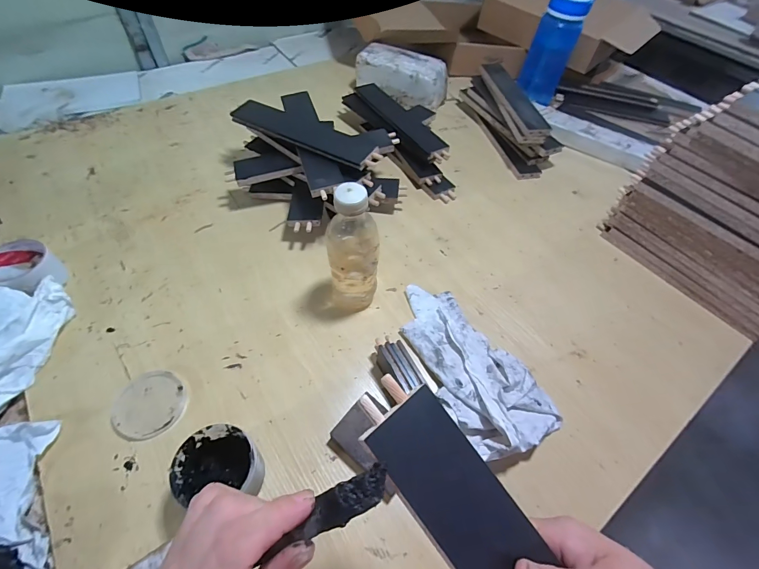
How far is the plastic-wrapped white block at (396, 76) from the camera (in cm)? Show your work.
Opposite edges: (355, 64), (447, 90)
Physical span ≈ 24.2 cm
Apparent span = √((447 − 355)² + (90 − 64)²) = 96 px
Focal length ≈ 360 px
Depth = focal length × physical span / apparent span = 360 × 24.2 / 96 = 90.8 cm
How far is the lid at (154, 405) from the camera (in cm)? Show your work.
Opposite edges: (112, 406), (186, 405)
Physical span ≈ 9.6 cm
Apparent span = √((186 − 112)² + (406 − 405)²) = 74 px
Depth = focal length × physical span / apparent span = 360 × 9.6 / 74 = 46.7 cm
